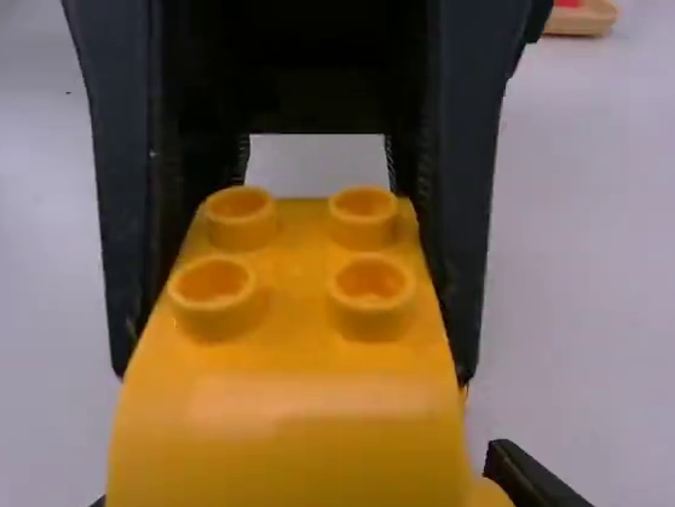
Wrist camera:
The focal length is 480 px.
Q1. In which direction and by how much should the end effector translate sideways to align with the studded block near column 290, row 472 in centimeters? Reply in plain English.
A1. Roughly 0.5 centimetres left for the studded block near column 290, row 472.

